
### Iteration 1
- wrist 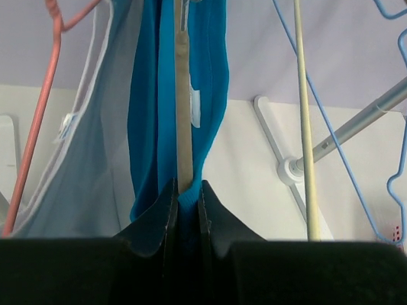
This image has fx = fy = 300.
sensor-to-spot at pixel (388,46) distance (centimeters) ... 59.0
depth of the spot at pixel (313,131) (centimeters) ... 71.4
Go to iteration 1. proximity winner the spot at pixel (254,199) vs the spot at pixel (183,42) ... spot at pixel (183,42)

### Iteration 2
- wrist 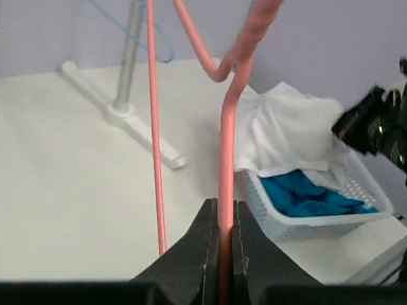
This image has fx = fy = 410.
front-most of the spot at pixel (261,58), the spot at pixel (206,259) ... spot at pixel (206,259)
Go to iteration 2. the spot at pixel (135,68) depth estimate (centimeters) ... 103.4
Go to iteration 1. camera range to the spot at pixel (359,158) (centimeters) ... 71.8
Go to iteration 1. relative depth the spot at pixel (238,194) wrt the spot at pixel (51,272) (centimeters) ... 54.7
